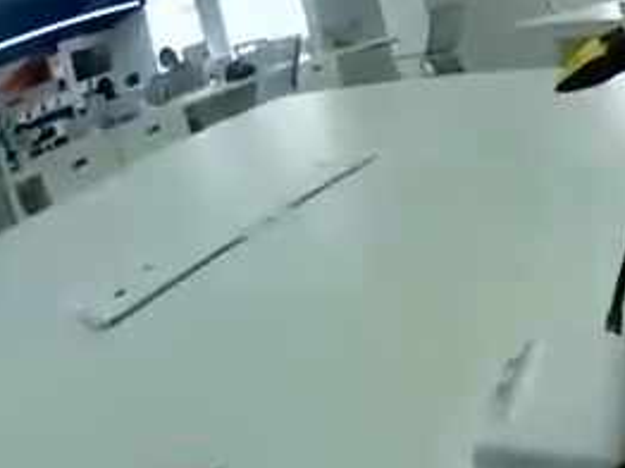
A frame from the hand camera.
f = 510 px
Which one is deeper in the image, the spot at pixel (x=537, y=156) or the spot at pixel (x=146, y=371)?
spot at pixel (x=537, y=156)

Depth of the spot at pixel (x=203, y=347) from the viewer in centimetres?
25.0

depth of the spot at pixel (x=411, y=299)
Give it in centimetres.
23.6

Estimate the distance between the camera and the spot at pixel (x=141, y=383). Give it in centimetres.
23.6

